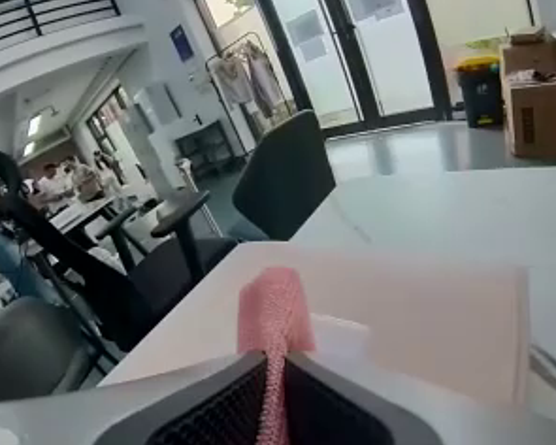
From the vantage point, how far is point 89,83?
4431mm

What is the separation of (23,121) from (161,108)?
8.369 feet

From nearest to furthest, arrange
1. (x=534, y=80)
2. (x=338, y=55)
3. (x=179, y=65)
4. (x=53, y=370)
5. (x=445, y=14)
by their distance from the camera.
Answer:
(x=53, y=370) → (x=534, y=80) → (x=445, y=14) → (x=338, y=55) → (x=179, y=65)

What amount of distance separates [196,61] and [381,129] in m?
2.442

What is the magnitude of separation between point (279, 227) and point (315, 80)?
257.5 cm

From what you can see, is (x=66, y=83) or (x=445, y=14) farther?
(x=66, y=83)

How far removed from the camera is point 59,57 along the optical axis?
2.712 metres

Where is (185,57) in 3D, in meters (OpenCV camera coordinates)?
(-1.221, -2.167, 3.357)

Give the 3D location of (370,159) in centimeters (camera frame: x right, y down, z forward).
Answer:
(82.2, -56.2, 244.3)

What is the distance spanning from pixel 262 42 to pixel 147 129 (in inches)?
88.97

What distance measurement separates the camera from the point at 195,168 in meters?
4.215

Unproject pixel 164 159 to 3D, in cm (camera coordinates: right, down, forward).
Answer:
(-175.3, -97.3, 420.8)

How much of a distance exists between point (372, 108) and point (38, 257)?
10.138ft

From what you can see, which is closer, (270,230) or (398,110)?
(270,230)

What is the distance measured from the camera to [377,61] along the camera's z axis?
2.492 metres

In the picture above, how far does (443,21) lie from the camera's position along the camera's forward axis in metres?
1.942

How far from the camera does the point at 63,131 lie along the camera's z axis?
16.714 feet

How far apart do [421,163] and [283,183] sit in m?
1.564

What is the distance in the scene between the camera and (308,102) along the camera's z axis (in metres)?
3.162

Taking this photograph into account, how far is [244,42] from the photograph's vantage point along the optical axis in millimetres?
2804

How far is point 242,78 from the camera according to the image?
10.275 ft

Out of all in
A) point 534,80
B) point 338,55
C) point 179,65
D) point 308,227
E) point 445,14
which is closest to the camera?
point 308,227

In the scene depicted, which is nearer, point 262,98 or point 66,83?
point 262,98
